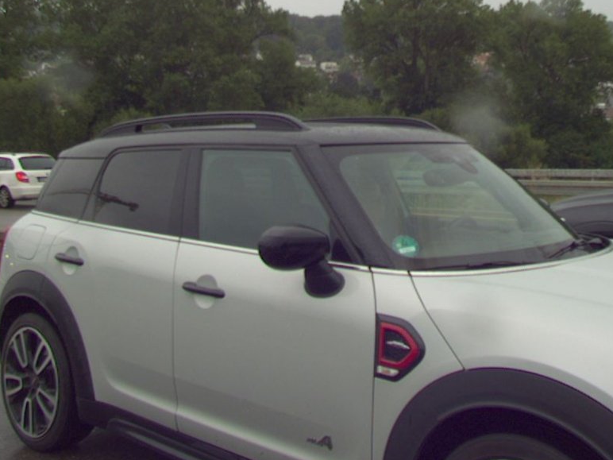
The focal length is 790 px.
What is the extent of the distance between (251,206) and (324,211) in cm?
46

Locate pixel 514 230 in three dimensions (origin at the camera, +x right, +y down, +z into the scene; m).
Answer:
(1.02, 0.00, 3.84)

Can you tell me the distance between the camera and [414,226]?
4237mm

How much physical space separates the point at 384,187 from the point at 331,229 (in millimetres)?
537

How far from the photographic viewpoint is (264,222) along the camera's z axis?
4382 millimetres

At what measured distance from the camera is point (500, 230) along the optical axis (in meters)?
3.88

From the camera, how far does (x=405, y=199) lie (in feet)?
13.7

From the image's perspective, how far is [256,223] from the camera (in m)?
4.56

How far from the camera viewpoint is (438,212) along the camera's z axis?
414 cm

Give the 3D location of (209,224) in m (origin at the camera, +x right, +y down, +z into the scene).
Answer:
(-0.62, -0.04, 5.21)

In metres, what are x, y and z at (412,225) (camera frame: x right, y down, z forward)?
(0.56, -0.02, 4.13)

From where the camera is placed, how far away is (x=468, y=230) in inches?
156

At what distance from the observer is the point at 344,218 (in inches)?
175

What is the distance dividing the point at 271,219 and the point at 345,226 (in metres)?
0.50

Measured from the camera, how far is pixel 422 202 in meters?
4.18
